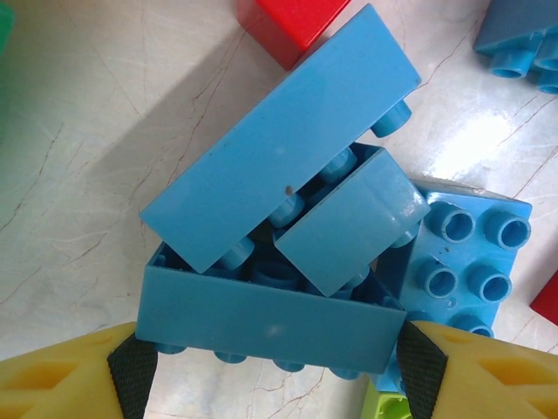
**Question:** Taking image rows numbered from the top, is the row of the blue lego near (345, 91) minus the row of the red lego near (285, 26) positive or negative?
**Answer:** positive

**Question:** If objects in the photo were listed from top to bottom, which of the red lego near (285, 26) or the blue lego near (345, 91) would come earlier?
**Answer:** the red lego

